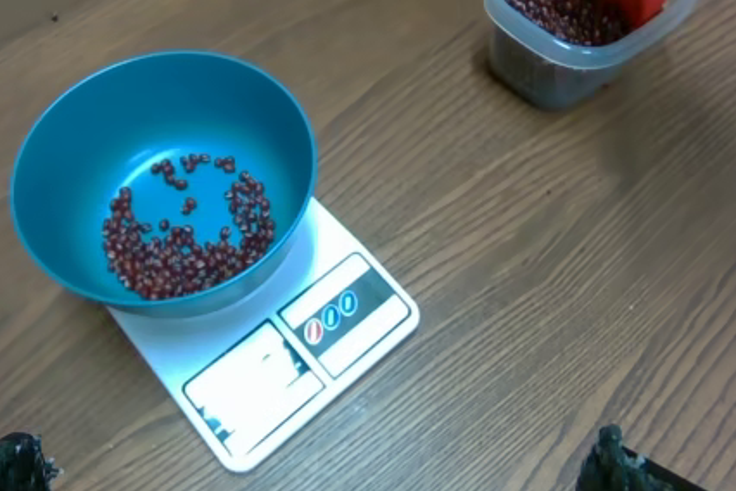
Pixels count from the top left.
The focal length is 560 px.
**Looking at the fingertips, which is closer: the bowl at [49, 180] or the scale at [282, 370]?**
The scale

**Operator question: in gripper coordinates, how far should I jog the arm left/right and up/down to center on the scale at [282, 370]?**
0.9 inches to the left and 5.2 inches down

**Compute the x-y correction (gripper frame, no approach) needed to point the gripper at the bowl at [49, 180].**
6.2 inches to the left and 1.0 inches down

